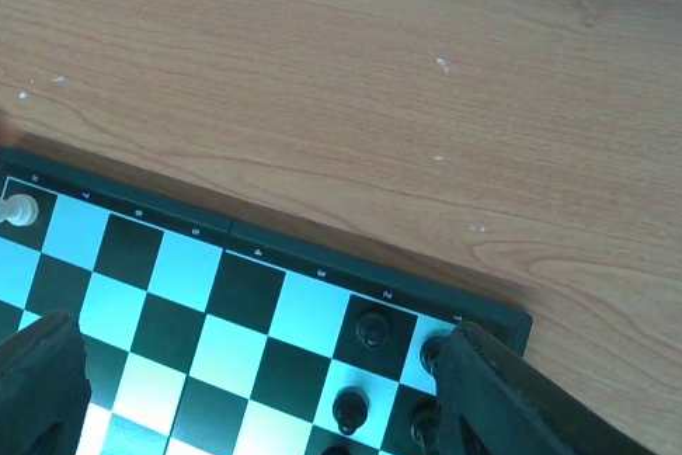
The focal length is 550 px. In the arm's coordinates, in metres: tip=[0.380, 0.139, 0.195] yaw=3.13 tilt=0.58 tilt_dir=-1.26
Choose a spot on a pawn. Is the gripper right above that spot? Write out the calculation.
Pawn: at (351, 407)
Going straight down, the gripper lands at: (341, 260)
Error right in the picture ≈ 0.005 m
Error up in the picture ≈ -0.066 m
Picture right, in the arm's axes = (cos(yaw), sin(yaw)) = (cos(3.13), sin(3.13)) = (-1.000, 0.012)
Picture up, in the arm's axes = (-sin(yaw), cos(yaw)) = (-0.012, -1.000)
Move = error right · picture right + error up · picture up = 0.005 · (-1.000, 0.012) + (-0.066) · (-0.012, -1.000) = (-0.004, 0.066) m
Target = tip + move = (0.380, 0.139) + (-0.004, 0.066) = (0.376, 0.205) m
Length of the move = √((-0.004)² + 0.066²) = 0.066 m
Lined up (within 0.02 m)? 0.066 ≥ 0.02, so no
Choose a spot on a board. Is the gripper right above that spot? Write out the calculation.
Board: at (218, 319)
Going straight down, the gripper lands at: (341, 260)
Error right in the picture ≈ -0.060 m
Error up in the picture ≈ -0.031 m
Picture right, in the arm's axes = (cos(yaw), sin(yaw)) = (cos(3.13), sin(3.13)) = (-1.000, 0.012)
Picture up, in the arm's axes = (-sin(yaw), cos(yaw)) = (-0.012, -1.000)
Move = error right · picture right + error up · picture up = -0.060 · (-1.000, 0.012) + (-0.031) · (-0.012, -1.000) = (0.060, 0.030) m
Target = tip + move = (0.380, 0.139) + (0.060, 0.030) = (0.440, 0.169) m
Length of the move = √(0.060² + 0.030²) = 0.067 m
Lined up (within 0.02 m)? 0.067 ≥ 0.02, so no
